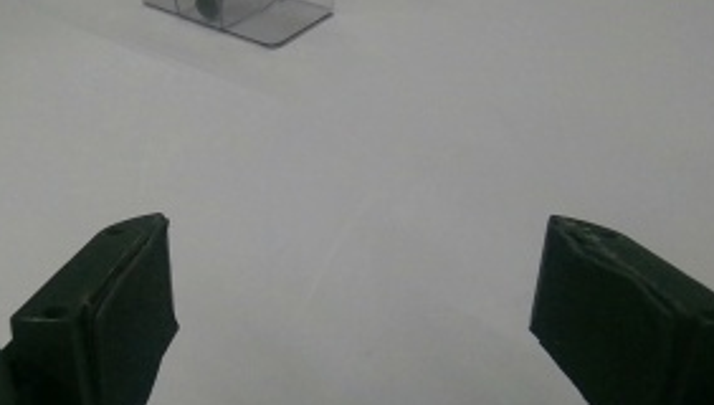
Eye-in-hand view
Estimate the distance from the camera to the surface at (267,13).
~30.9 cm
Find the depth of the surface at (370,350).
~17.1 cm
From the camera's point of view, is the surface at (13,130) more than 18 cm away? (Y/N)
Y
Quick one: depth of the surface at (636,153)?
~24.0 cm
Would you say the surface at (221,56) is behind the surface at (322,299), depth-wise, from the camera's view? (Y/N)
Y
